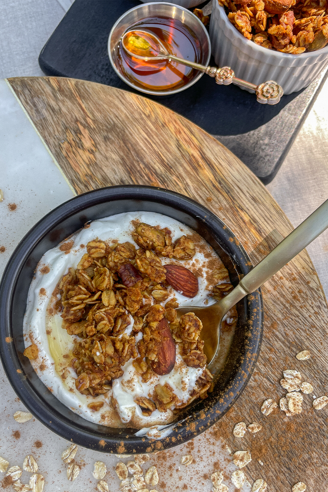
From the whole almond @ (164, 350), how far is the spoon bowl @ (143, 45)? 16.3 cm
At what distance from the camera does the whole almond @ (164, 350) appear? 19.8 cm
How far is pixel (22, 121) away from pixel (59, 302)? 9.4 cm
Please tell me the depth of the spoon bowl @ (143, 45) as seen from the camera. 26.2 cm
